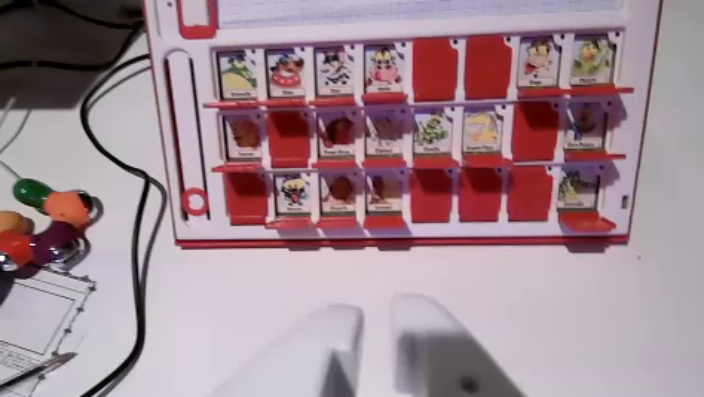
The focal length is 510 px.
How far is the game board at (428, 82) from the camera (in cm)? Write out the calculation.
Actual span ≈ 30.3 cm
Opposite edges: (156, 82), (649, 82)
Apparent span = 649 − 156 = 493 px
Depth = focal length × actual span / apparent span = 510 × 30.3 / 493 = 31.3 cm
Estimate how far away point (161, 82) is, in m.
0.332
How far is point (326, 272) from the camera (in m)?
0.355
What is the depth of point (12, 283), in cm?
37.3
